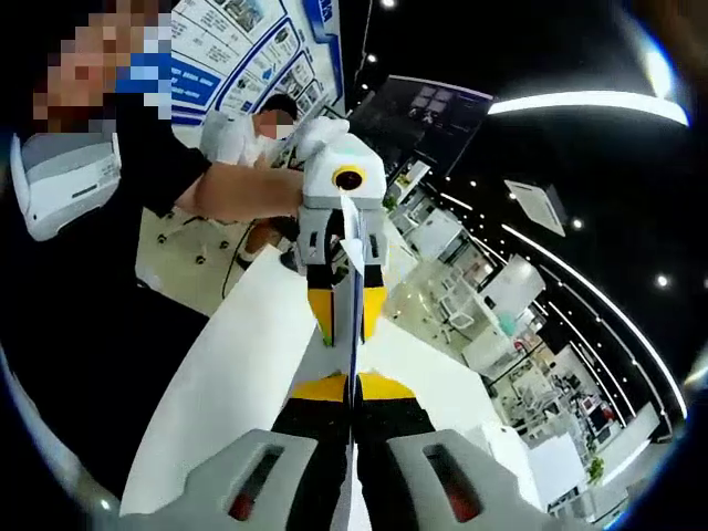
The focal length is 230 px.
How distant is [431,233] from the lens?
2793 millimetres

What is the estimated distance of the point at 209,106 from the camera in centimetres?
125.3

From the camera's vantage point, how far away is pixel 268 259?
0.637 meters

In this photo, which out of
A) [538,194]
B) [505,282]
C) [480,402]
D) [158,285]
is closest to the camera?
[480,402]

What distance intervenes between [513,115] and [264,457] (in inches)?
126.22

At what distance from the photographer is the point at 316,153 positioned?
18.5 cm

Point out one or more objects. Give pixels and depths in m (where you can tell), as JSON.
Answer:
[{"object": "papers", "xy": [354, 349]}, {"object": "grey-white machine", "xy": [66, 183]}, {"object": "table", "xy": [238, 376], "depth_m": 0.319}]

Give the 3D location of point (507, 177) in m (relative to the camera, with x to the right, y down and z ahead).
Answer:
(2.296, -1.366, 2.716)

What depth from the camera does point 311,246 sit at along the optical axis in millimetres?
212

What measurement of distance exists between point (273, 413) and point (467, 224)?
5866 mm

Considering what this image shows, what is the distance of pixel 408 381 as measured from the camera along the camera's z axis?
62.0 centimetres

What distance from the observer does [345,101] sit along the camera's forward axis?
15.619ft

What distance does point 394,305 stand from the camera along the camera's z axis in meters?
3.158

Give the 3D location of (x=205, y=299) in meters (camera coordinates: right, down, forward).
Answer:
(-0.908, 0.185, 1.222)

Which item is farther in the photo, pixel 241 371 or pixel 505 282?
pixel 505 282

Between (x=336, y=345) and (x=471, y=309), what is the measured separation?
13.175 ft

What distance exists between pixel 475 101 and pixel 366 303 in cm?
80.1

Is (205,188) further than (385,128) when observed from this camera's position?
No
